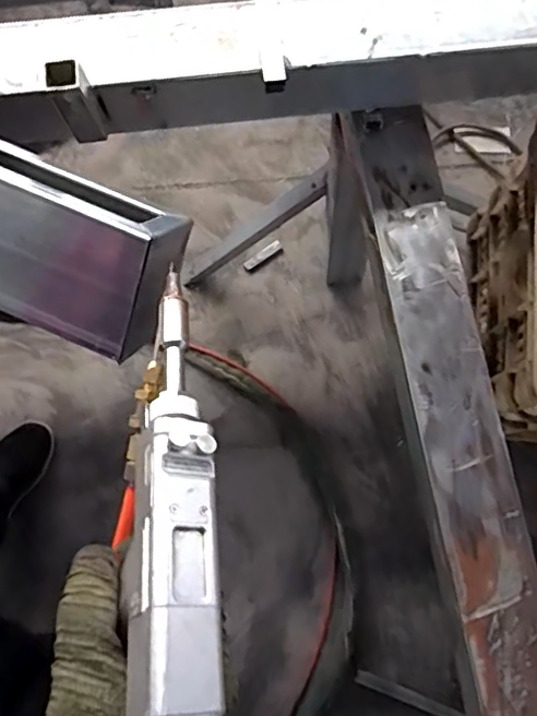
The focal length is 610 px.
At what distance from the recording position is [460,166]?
131.0 cm

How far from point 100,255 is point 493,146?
115.8cm

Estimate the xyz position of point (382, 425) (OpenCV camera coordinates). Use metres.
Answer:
(0.227, 0.134, 1.208)

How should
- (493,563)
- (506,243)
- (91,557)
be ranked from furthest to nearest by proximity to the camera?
(506,243)
(493,563)
(91,557)

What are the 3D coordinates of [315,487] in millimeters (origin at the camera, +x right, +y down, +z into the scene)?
(93, 253, 1190)

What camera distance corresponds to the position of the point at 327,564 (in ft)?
3.790

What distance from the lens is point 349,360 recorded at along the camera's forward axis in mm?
1247

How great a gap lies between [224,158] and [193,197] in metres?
0.107

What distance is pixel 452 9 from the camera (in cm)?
55.8

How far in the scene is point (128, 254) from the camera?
415mm

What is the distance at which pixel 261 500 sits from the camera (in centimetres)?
120.7

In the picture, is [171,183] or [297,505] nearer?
[297,505]

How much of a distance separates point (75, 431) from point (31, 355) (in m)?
0.186

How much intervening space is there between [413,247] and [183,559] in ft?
1.457

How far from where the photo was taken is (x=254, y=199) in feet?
4.350

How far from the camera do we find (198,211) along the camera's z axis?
1334 mm

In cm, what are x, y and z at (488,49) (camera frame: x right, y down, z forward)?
(20.6, -28.9, 56.1)

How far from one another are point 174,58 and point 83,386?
82.4 cm

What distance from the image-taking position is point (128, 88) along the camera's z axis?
1.863 feet

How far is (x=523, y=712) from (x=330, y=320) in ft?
2.743

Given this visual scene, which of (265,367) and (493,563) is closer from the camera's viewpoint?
(493,563)

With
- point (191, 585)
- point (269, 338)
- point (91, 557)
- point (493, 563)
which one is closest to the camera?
point (191, 585)

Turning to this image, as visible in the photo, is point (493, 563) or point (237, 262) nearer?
point (493, 563)
